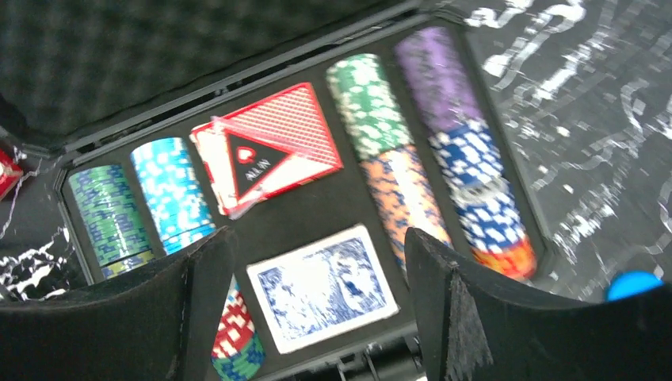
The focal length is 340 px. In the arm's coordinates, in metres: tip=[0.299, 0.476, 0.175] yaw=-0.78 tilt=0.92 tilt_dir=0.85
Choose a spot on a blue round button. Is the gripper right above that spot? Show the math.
Blue round button: at (633, 282)
Going straight down, the gripper lands at: (335, 224)
Offset right in the image: about 0.247 m
Offset up in the image: about -0.052 m
Image right, in the arm's axes = (cos(yaw), sin(yaw)) = (cos(-0.78), sin(-0.78)) = (0.711, -0.703)
Image up, in the arm's axes = (-sin(yaw), cos(yaw)) = (0.703, 0.711)
Move = offset right * image right + offset up * image up = 0.247 * (0.711, -0.703) + (-0.052) * (0.703, 0.711) = (0.139, -0.211) m
Target = tip + move = (0.299, 0.476) + (0.139, -0.211) = (0.438, 0.265) m
Distance to move = sqrt(0.139^2 + (-0.211)^2) = 0.253 m
Lined up (within 0.02 m)? 0.253 >= 0.02, so no
